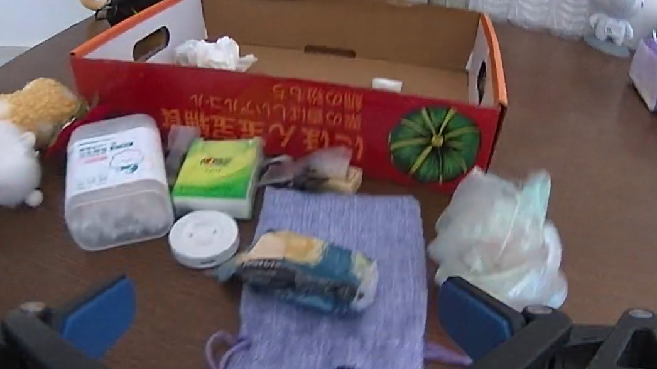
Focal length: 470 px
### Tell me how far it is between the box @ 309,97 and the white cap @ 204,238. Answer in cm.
10.9

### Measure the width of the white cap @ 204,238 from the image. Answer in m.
0.041

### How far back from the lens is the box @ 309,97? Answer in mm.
294

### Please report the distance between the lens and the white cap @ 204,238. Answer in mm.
262

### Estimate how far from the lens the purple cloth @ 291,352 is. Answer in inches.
7.9

